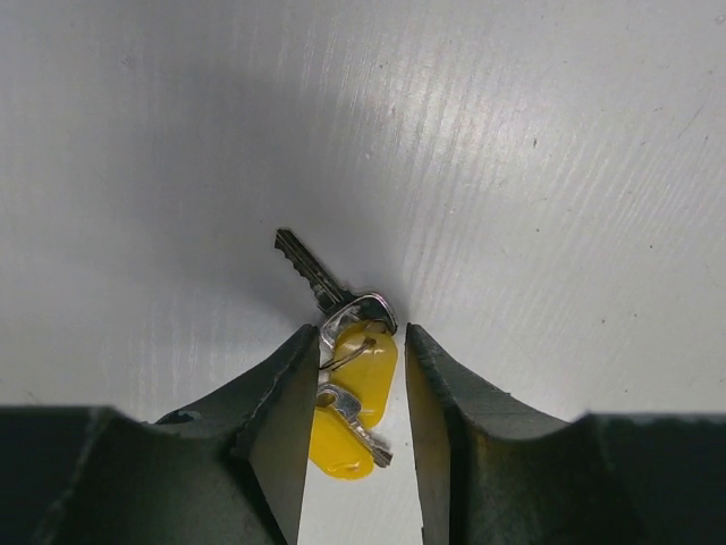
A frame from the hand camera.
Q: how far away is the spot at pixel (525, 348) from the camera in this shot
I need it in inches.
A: Roughly 7 in from the viewpoint.
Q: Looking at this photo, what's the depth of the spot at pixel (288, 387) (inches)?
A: 4 in or so.
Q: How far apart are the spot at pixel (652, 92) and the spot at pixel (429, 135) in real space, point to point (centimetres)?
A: My estimate is 7 cm.
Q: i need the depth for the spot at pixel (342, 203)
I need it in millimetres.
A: Estimated at 132 mm.
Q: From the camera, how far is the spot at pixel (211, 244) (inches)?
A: That's 5 in.
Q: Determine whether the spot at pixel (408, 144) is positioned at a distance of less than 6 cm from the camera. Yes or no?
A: no
